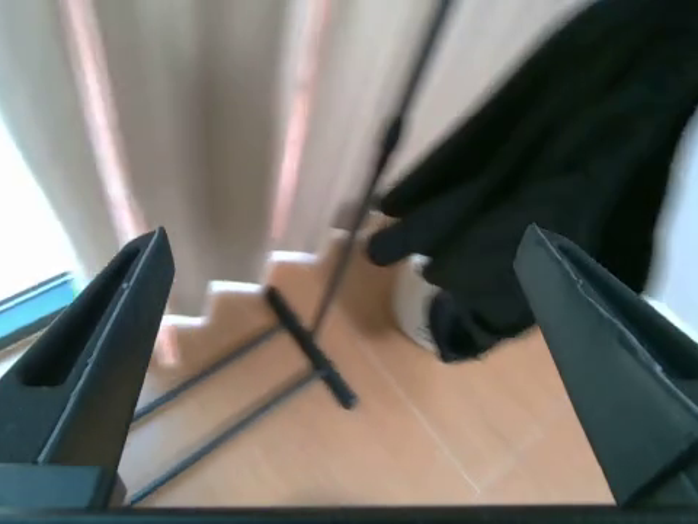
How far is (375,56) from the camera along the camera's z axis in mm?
901

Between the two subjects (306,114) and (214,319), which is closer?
(306,114)

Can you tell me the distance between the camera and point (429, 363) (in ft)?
4.65

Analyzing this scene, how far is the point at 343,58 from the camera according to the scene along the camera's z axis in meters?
0.89

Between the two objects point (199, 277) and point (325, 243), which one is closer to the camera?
point (199, 277)

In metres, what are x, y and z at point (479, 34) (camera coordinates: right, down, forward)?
(0.284, -0.503, 1.069)

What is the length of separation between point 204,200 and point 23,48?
47.9 centimetres

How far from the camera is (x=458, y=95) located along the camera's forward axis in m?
1.24

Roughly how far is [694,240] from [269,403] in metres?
1.27

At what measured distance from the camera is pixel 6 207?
94.6 cm

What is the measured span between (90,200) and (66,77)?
8.36 inches

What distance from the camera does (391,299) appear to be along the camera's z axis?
1503 millimetres

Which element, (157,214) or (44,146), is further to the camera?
(157,214)

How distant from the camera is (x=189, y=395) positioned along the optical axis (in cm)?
120.4

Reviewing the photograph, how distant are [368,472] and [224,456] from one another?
0.37 meters

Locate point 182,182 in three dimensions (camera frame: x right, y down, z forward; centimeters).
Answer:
(-28.8, -13.7, 79.9)

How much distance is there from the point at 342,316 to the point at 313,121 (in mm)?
624

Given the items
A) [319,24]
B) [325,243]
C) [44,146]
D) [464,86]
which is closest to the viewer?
[44,146]

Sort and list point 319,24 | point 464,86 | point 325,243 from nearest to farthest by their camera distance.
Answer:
point 319,24, point 464,86, point 325,243

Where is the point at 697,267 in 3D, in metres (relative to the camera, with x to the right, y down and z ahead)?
(0.989, 0.014, 1.424)

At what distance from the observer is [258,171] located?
0.97m

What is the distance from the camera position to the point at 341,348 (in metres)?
1.38

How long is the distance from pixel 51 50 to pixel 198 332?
2.936ft
